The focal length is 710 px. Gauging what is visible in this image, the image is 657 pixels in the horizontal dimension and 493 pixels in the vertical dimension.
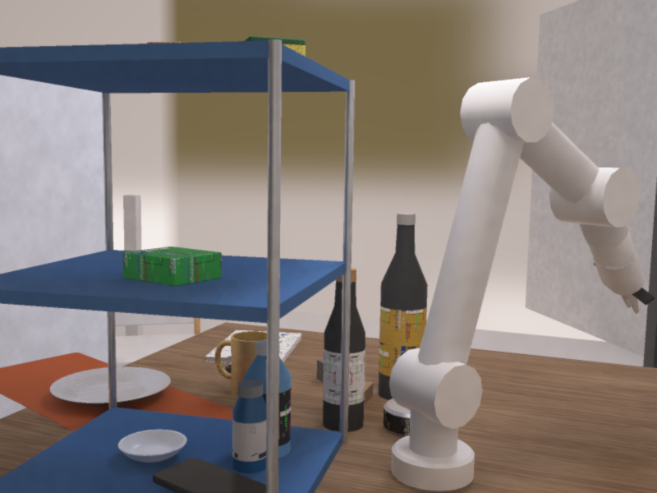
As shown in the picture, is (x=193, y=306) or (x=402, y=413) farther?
(x=402, y=413)

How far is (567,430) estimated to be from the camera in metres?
1.04

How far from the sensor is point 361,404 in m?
1.02

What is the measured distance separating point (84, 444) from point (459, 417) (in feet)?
1.57

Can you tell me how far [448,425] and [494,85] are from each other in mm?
412

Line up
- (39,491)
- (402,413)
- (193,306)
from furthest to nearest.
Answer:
(402,413) > (39,491) > (193,306)

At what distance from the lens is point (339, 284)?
1.01m

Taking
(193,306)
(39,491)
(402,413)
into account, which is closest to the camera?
(193,306)

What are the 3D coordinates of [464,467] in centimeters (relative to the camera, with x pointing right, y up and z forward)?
(16.0, -26.0, 83.8)

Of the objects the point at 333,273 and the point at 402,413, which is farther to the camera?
the point at 402,413

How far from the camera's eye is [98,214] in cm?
175.5

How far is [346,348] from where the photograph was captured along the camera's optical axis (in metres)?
0.96

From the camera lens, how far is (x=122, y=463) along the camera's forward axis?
2.843ft

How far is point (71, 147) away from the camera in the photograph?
65.08 inches

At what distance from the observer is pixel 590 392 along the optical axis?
3.965 ft

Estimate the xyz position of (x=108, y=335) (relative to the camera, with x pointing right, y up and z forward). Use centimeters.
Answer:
(-32.1, -13.0, 104.0)

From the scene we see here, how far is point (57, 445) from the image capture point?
91.5 cm

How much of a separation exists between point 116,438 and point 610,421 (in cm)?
72.0

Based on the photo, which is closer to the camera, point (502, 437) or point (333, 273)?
point (333, 273)

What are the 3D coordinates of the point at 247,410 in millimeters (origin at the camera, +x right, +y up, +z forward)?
(-95, -193, 836)

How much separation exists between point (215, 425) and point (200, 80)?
1.554ft

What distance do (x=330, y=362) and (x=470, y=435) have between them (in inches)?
8.79

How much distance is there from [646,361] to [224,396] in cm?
165.6
